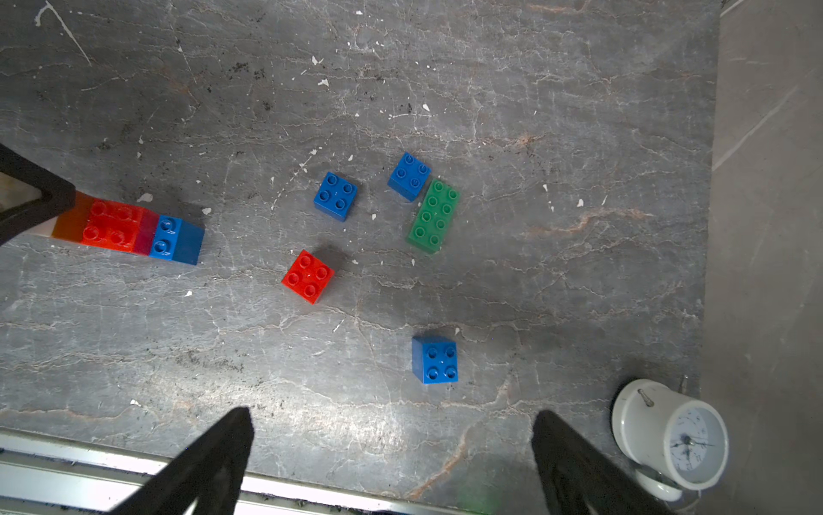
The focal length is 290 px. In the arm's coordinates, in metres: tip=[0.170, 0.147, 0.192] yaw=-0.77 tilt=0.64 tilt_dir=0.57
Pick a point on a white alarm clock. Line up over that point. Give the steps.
White alarm clock: pixel (671, 438)
Spot straight below the gripper: (365, 346)
Offset right in the picture: about 0.285 m
Offset up in the picture: about -0.077 m
Picture right, in the arm's axes = (cos(yaw), sin(yaw)) = (cos(-0.77), sin(-0.77)) = (0.718, -0.696)
Picture up, in the arm's axes = (-sin(yaw), cos(yaw)) = (0.696, 0.718)
Move = offset right * picture right + offset up * picture up = 0.285 * (0.718, -0.696) + (-0.077) * (0.696, 0.718) = (0.151, -0.254) m
Target = tip + move = (0.170, 0.147) + (0.151, -0.254) = (0.321, -0.107) m
Length of the move = sqrt(0.151^2 + (-0.254)^2) = 0.295 m
Lined up already (within 0.02 m)? 0.295 >= 0.02, so no
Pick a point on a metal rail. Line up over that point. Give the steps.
Metal rail: pixel (89, 463)
Spot straight below the gripper: (365, 346)
Offset right in the picture: about -0.220 m
Offset up in the picture: about -0.084 m
Picture right, in the arm's axes = (cos(yaw), sin(yaw)) = (cos(-0.77), sin(-0.77)) = (0.718, -0.696)
Picture up, in the arm's axes = (-sin(yaw), cos(yaw)) = (0.696, 0.718)
Move = offset right * picture right + offset up * picture up = -0.220 * (0.718, -0.696) + (-0.084) * (0.696, 0.718) = (-0.216, 0.093) m
Target = tip + move = (0.170, 0.147) + (-0.216, 0.093) = (-0.046, 0.240) m
Length of the move = sqrt((-0.216)^2 + 0.093^2) = 0.235 m
Lined up already (within 0.02 m)? 0.235 >= 0.02, so no
